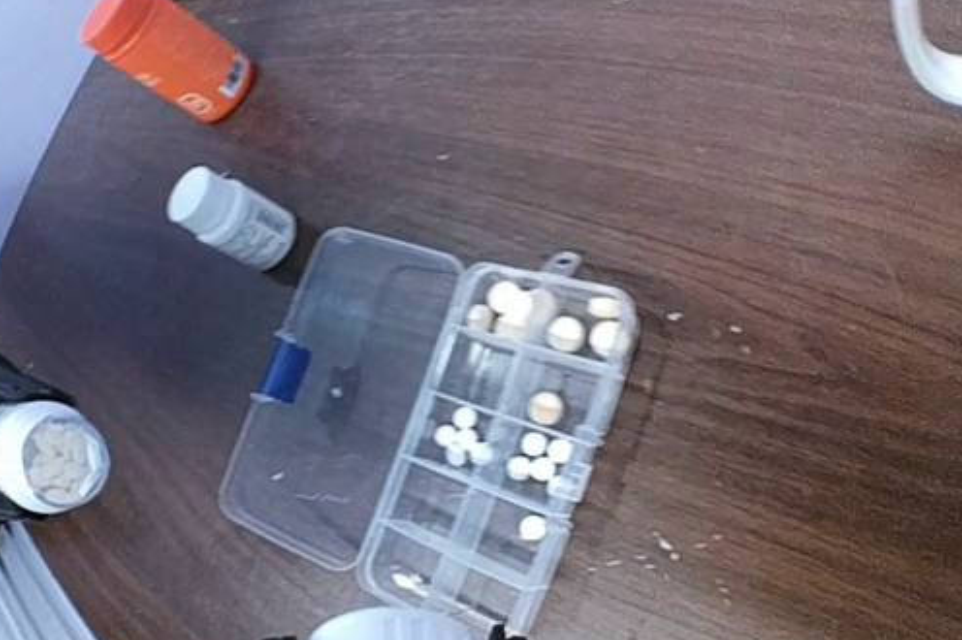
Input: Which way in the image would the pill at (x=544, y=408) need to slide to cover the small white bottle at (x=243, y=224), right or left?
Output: left
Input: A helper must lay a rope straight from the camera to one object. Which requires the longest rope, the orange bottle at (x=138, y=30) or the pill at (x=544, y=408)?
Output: the orange bottle
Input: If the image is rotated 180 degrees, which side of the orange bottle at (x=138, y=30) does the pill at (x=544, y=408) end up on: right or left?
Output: left
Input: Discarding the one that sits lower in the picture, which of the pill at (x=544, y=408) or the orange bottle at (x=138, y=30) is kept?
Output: the orange bottle
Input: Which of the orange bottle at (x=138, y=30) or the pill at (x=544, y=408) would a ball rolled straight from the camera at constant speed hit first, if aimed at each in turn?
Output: the pill
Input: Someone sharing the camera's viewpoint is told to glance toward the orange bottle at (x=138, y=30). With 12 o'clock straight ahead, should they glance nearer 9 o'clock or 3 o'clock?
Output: 9 o'clock
